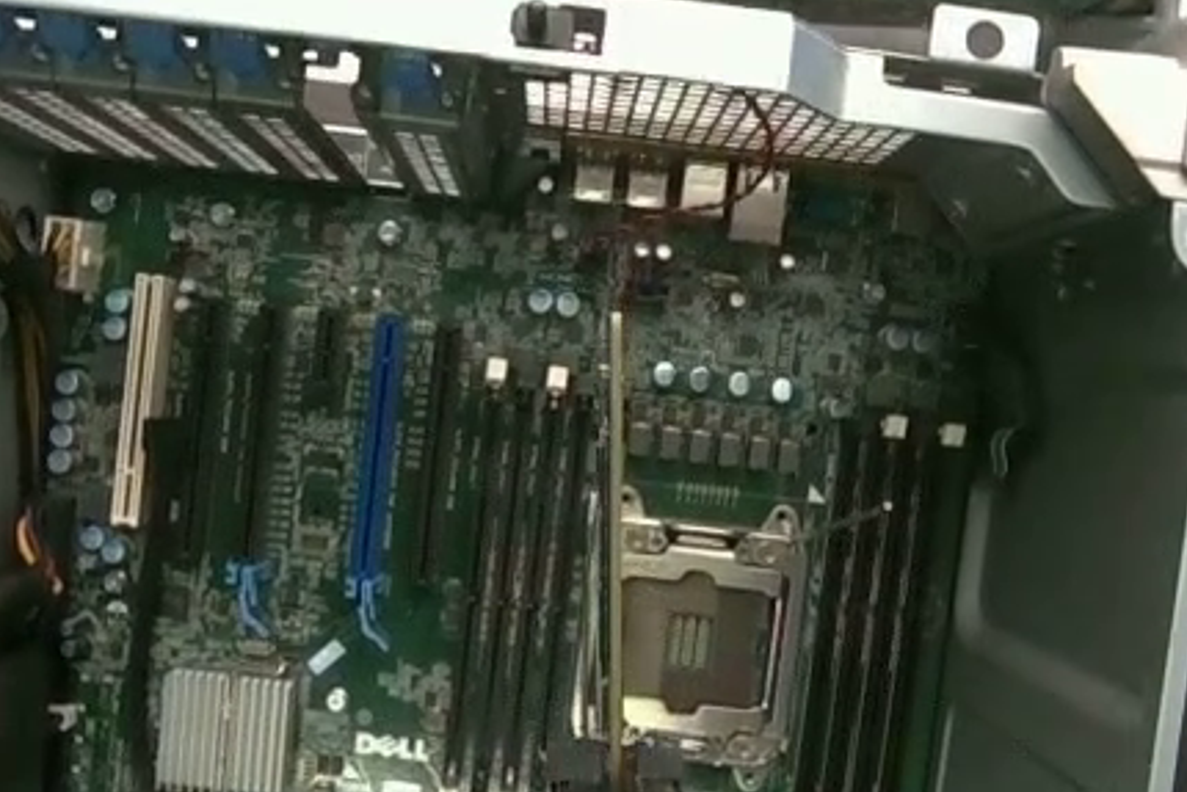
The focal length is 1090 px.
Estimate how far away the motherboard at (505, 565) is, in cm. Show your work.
True span: about 29.4 cm
Edge pixels: (73, 565), (920, 565)
Span in the image = 920 - 73 = 847 px
Depth = focal length * true span / span in the image = 1090 * 29.4 / 847 = 37.8 cm
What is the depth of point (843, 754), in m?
0.38
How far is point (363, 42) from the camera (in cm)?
22.9
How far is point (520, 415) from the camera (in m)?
0.38
